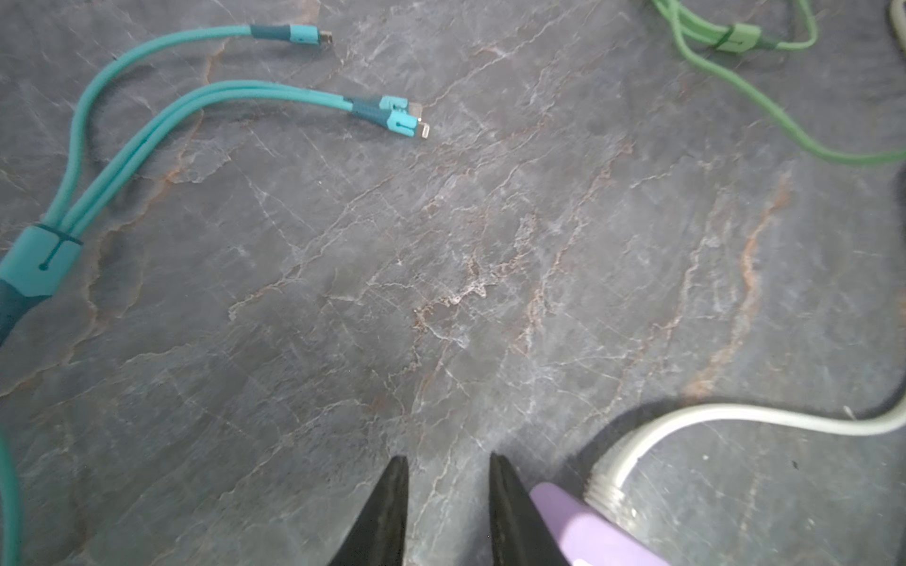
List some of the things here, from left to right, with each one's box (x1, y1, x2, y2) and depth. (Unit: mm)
- green charging cable: [60, 81, 352, 238], 136 mm
- purple power strip: [530, 483, 669, 566], 110 mm
- green charging cable: [653, 0, 906, 166], 214 mm

